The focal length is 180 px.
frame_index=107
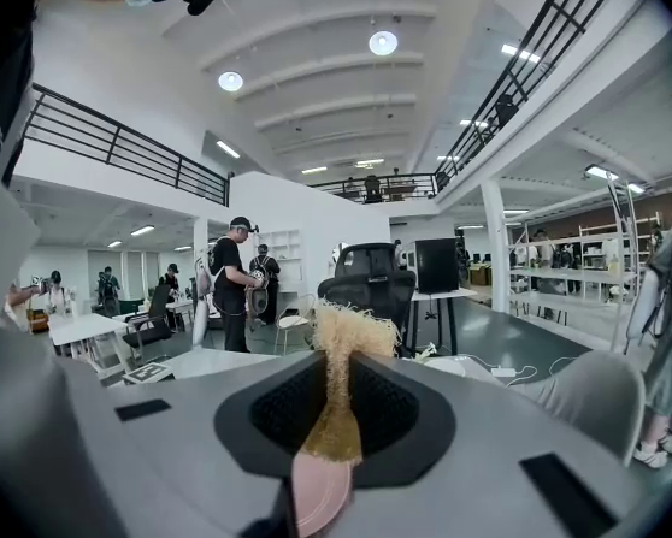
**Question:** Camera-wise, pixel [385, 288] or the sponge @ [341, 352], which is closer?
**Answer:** the sponge @ [341, 352]

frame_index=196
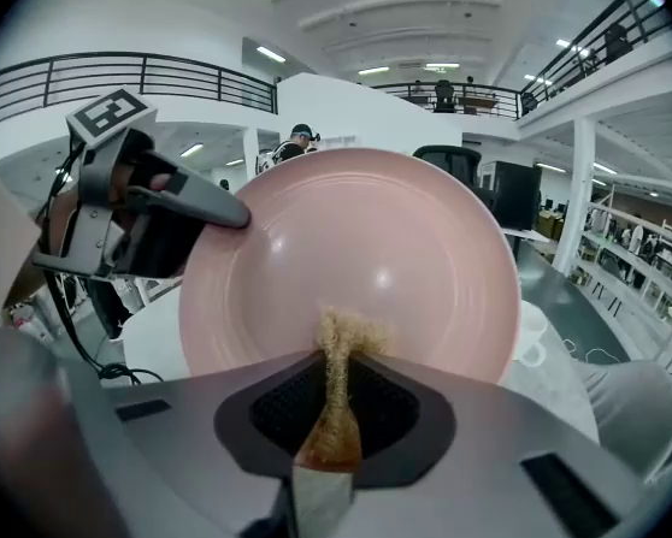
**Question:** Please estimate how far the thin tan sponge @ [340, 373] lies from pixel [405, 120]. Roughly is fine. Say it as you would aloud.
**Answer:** three hundred seventy-six centimetres

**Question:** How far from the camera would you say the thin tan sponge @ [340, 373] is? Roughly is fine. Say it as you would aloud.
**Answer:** ten centimetres

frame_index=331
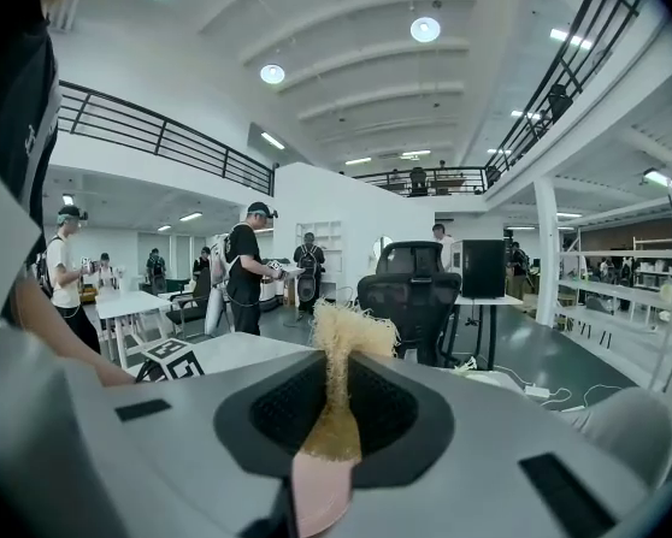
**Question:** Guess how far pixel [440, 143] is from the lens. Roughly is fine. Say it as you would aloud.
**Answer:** four hundred seventy-seven centimetres

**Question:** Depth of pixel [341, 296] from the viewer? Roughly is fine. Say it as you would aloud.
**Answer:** three hundred eighty-five centimetres

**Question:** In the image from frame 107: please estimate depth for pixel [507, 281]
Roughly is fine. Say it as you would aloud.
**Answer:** two hundred thirty-seven centimetres

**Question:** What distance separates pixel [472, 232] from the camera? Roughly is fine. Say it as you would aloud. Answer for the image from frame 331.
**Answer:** four hundred twenty-eight centimetres

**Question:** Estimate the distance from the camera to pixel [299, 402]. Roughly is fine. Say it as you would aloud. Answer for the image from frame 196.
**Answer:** eight centimetres

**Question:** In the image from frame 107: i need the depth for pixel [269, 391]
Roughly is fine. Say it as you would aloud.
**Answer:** six centimetres

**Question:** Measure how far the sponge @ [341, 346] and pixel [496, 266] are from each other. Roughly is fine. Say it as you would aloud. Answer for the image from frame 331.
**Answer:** one hundred sixty-three centimetres

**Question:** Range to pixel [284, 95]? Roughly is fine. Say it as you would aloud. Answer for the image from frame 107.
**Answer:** three hundred sixty-five centimetres

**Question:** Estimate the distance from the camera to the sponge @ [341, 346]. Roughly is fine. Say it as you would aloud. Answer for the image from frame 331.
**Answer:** ten centimetres

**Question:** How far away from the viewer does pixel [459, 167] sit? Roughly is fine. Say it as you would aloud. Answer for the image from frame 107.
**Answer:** three hundred forty-five centimetres

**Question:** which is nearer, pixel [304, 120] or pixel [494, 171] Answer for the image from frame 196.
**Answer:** pixel [494, 171]

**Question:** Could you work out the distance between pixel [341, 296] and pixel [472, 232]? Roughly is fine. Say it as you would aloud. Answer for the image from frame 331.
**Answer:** four hundred four centimetres

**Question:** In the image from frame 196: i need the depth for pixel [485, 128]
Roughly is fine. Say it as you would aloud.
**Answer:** two hundred seventy-two centimetres

